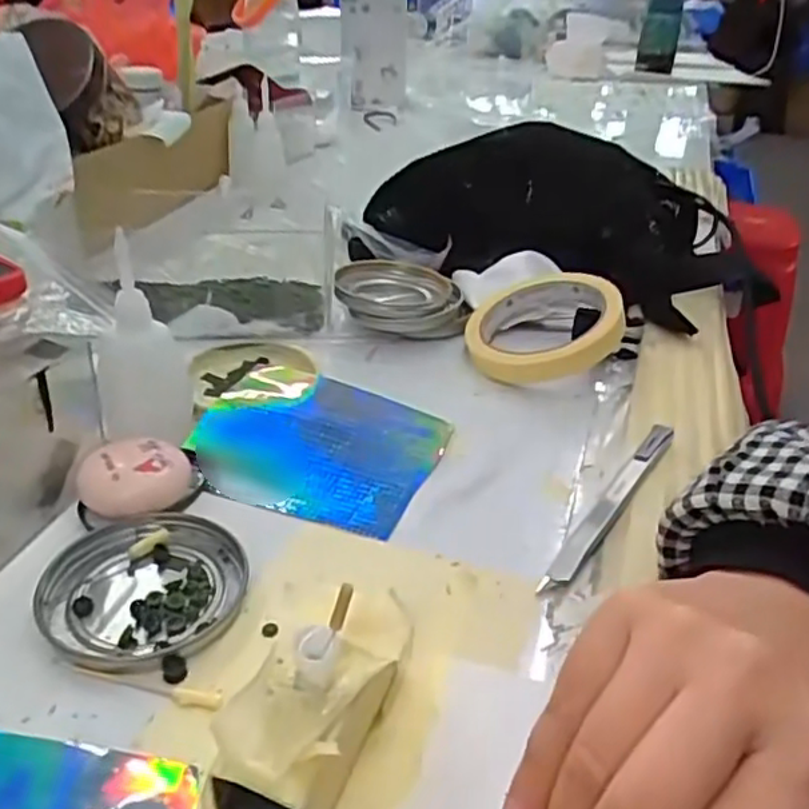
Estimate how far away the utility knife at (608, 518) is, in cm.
36.4
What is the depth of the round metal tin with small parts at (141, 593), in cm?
31.0
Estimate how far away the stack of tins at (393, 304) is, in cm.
52.3
